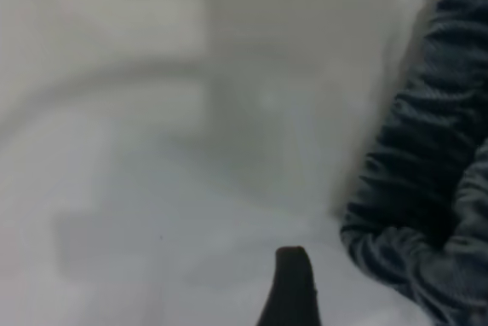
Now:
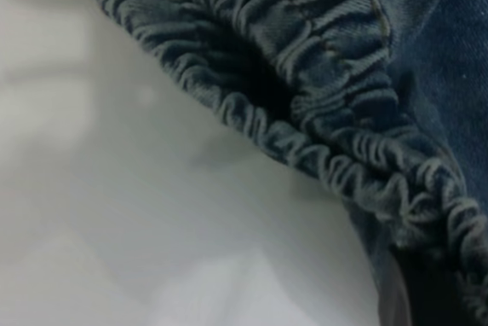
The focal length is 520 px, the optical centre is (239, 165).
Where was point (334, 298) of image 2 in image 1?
out of view
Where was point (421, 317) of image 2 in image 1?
on the gripper
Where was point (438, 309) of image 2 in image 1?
on the gripper
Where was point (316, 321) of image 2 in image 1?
out of view
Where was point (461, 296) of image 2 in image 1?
on the gripper
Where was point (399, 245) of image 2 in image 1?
on the gripper
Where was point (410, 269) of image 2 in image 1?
on the gripper
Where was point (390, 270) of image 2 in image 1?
on the gripper
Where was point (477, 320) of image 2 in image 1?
on the gripper
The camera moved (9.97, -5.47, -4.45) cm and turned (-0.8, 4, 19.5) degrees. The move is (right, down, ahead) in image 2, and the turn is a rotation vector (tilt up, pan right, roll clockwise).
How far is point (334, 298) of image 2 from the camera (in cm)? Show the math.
Same point in image 1: out of view, so can't triangulate
Depth by eye ~ 20.6 cm
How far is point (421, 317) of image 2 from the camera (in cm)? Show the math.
Same point in image 1: it moves with the camera, so can't triangulate
Depth by eye ~ 9.3 cm
